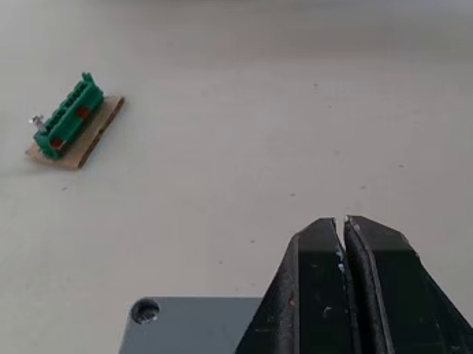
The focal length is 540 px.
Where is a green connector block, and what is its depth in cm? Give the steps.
Position in the image: (64, 125)
Endpoints: (42, 152), (96, 84)
Size in the image = √((96 - 42)² + (152 - 84)²) = 87 px
Real size ≈ 4.4 cm
Distance = focal length × real size / size in the image = 540 × 4.4 / 87 = 27.3 cm
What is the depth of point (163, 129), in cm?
26.9
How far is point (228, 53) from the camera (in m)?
0.304
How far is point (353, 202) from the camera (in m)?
0.232
